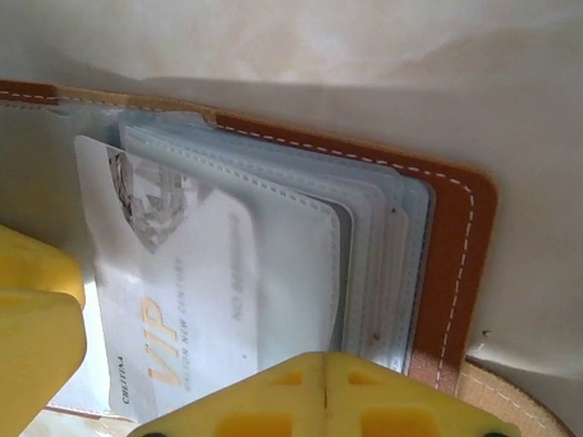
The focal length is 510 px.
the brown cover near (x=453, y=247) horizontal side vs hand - right
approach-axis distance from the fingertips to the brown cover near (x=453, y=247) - 6 mm
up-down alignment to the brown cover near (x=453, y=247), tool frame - 25 mm up
